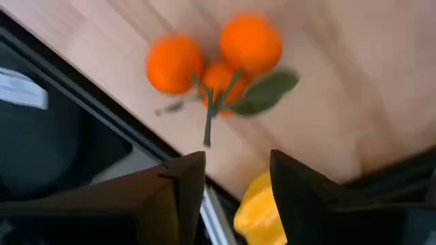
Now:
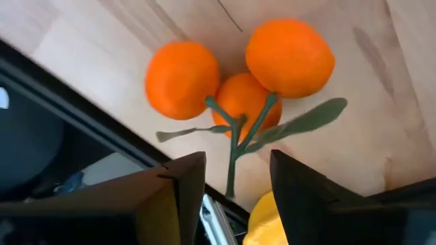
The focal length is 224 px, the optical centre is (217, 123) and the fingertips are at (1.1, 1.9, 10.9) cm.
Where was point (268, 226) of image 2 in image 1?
[255, 201]
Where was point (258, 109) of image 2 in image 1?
[229, 81]
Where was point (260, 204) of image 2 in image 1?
[251, 188]
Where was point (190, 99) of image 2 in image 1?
[180, 78]
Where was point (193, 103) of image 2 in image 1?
[182, 81]
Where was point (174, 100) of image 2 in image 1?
[168, 80]
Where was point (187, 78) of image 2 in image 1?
[177, 63]
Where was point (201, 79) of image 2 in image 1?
[187, 63]
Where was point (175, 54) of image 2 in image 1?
[168, 46]
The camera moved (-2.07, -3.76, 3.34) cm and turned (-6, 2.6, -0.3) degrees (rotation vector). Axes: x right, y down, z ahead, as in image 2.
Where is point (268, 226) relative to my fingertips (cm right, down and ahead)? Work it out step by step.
In image 1: (255, 201)
Lens distortion: small
Corrected for the turn = (255, 201) rotated by (6, -2.6, 0.3) degrees = (243, 175)
Parallax in y = 175 - 226 = -51 px
Pixels from centre = 175 - 123 = 52 px
Depth = (focal length * move down - pixels from centre * move ahead) / parallax = (224 * (-3.76) - 52 * 3.34) / (-51) = (-842.24 - 173.68) / (-51) = -1015.92 / (-51) = 19.9 cm
Right of the camera = (x - centre x) * depth / focal length = (268 - 217) * 19.9 / 224 = 4.5 cm
Down from the camera = (y - centre y) * depth / focal length = (226 - 123) * 19.9 / 224 = 9.2 cm
Offset = (right, down, depth) - fingertips = (4.5, 9.2, 19.9) - (1.1, 1.9, 10.9) = (3.4, 7.3, 9.0) cm
Would the fingertips close on that exact spot? no
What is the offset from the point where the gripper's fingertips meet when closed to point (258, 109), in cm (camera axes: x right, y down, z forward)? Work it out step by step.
In image 1: (229, 81)
Lens distortion: small
Corrected for the turn = (229, 81) rotated by (6, -2.6, 0.3) degrees = (219, 56)
Parallax in y = 56 - 109 = -53 px
Pixels from centre = 56 - 123 = -67 px
Depth = (focal length * move down - pixels from centre * move ahead) / parallax = (224 * (-3.76) - (-67) * 3.34) / (-53) = (-842.24 - (-223.78)) / (-53) = -618.46 / (-53) = 11.7 cm
Right of the camera = (x - centre x) * depth / focal length = (258 - 217) * 11.7 / 224 = 2.1 cm
Down from the camera = (y - centre y) * depth / focal length = (109 - 123) * 11.7 / 224 = -0.7 cm
Offset = (right, down, depth) - fingertips = (2.1, -0.7, 11.7) - (1.1, 1.9, 10.9) = (1.0, -2.6, 0.8) cm
Would the fingertips close on that exact spot? no
